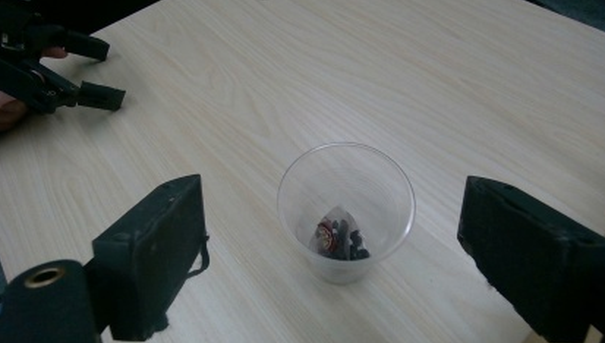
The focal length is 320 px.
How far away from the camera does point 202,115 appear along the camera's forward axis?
0.328 metres

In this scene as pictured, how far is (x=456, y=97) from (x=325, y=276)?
21.9cm

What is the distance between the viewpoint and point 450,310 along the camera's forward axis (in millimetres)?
219

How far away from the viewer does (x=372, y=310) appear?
0.222 meters

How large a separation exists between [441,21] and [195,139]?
1.038 ft

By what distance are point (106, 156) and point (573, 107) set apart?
45.2cm

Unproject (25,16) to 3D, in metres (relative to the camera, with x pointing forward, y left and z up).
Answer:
(0.293, 0.255, 0.143)

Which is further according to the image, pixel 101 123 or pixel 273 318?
pixel 101 123

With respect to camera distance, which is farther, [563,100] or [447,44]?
[447,44]

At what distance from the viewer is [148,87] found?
355 millimetres

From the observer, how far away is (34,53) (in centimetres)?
30.6

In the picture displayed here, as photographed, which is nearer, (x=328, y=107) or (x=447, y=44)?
(x=328, y=107)

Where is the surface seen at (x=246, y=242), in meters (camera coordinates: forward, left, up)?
(0.255, 0.044, -0.057)

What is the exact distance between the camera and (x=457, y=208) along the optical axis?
256 millimetres

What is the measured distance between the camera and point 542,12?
37.3 centimetres

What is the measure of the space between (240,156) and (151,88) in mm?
146

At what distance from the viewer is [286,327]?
22.1cm

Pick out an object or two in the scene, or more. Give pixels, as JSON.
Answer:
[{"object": "small dark tea bag", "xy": [336, 238]}, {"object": "clear plastic cup", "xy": [346, 211]}]
